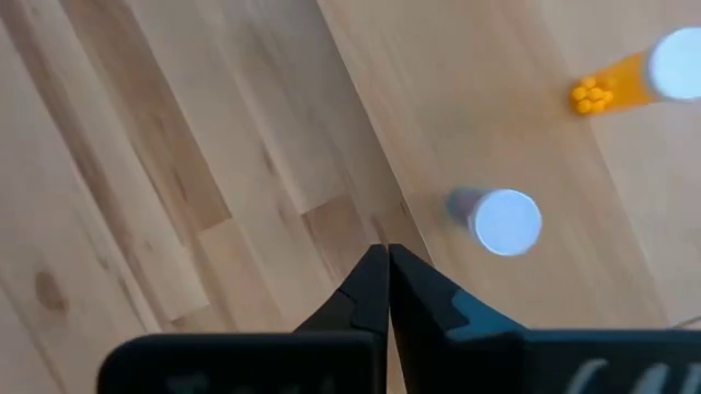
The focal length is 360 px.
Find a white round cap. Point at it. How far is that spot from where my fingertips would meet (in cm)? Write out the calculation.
Where the fingertips would meet: at (391, 258), depth ≈ 10.9 cm
White round cap: at (675, 54), depth ≈ 13.3 cm
Ahead = object depth - fingertip depth = 13.3 - 10.9 = 2.4 cm
Right of the fingertips ≈ 10.9 cm
Down from the fingertips ≈ -7.3 cm
Total distance = sqrt(ahead^2 + right^2 + down^2) = sqrt(2.4^2 + 10.9^2 + (-7.3)^2) = 13.3 cm
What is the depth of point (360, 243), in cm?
25.3
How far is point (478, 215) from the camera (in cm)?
14.0
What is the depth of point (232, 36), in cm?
24.4
